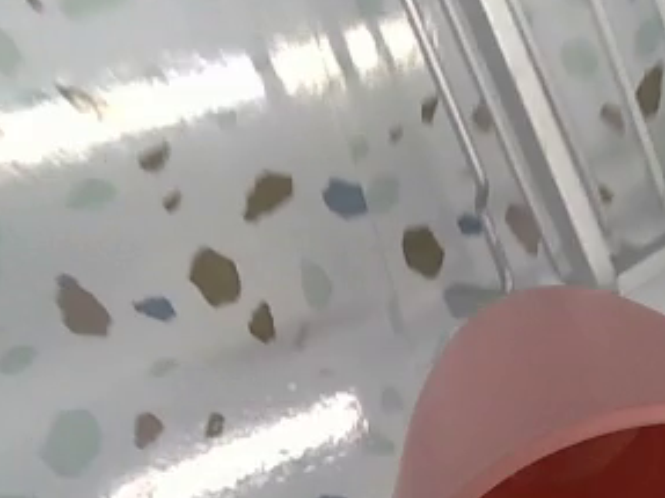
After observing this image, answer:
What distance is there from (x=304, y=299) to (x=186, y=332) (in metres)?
0.04

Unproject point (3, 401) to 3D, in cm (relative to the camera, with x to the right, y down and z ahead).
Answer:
(-9.5, 4.5, 27.4)

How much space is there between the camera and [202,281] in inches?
11.45

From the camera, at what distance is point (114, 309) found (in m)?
0.28

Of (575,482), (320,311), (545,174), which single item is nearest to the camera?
(575,482)

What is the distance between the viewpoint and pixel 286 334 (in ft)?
0.98

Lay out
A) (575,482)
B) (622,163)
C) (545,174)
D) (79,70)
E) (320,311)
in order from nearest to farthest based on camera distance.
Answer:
(575,482) → (545,174) → (79,70) → (320,311) → (622,163)

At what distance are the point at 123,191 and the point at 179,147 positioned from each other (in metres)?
0.02

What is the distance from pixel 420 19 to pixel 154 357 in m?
0.14

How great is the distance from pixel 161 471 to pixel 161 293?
5.6 centimetres

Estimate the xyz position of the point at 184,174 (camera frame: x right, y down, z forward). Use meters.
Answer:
(-0.044, -0.022, 0.288)

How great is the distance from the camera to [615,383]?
114mm

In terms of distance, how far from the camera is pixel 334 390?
1.001ft

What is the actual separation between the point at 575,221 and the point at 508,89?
1.40 inches

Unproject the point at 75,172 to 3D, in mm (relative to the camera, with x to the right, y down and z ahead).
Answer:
(-74, -21, 279)

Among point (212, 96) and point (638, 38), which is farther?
point (638, 38)

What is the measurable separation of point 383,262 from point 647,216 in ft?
0.36

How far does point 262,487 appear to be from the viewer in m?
0.30

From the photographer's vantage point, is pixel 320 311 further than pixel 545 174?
Yes

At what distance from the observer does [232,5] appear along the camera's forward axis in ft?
0.96

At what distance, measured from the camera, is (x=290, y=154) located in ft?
0.98

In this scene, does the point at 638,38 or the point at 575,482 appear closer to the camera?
the point at 575,482

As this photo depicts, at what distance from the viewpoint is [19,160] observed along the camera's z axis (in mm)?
274
